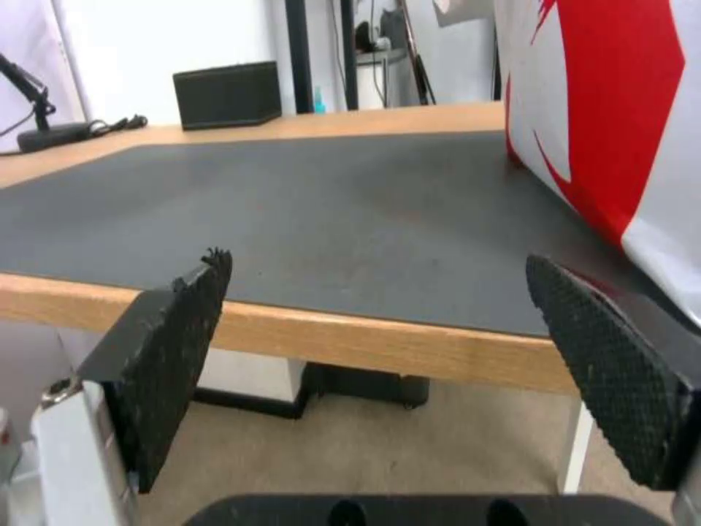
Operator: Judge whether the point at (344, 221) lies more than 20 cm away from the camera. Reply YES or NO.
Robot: YES
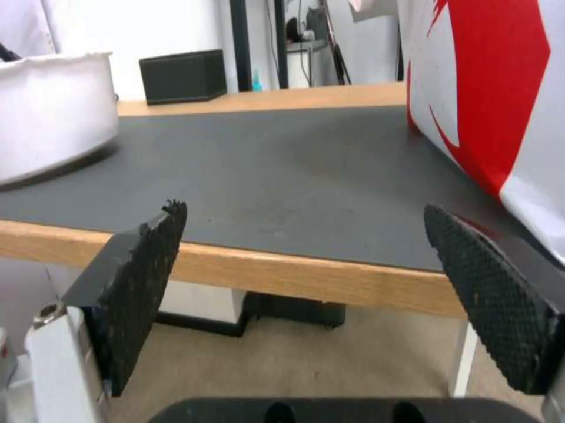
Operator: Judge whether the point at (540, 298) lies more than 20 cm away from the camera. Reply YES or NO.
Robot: NO
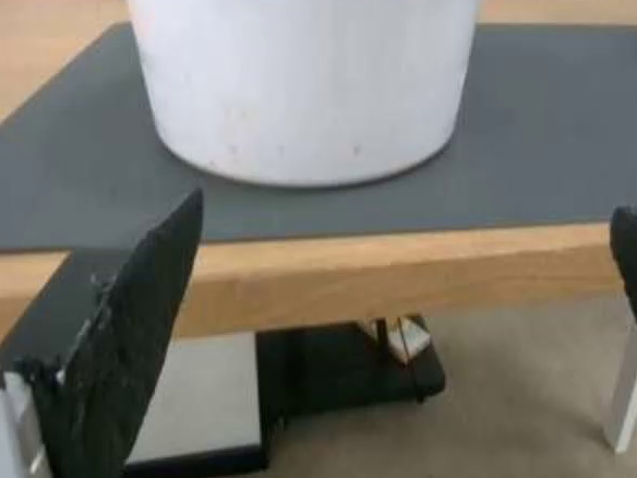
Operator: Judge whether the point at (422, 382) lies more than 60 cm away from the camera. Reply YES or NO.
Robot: YES
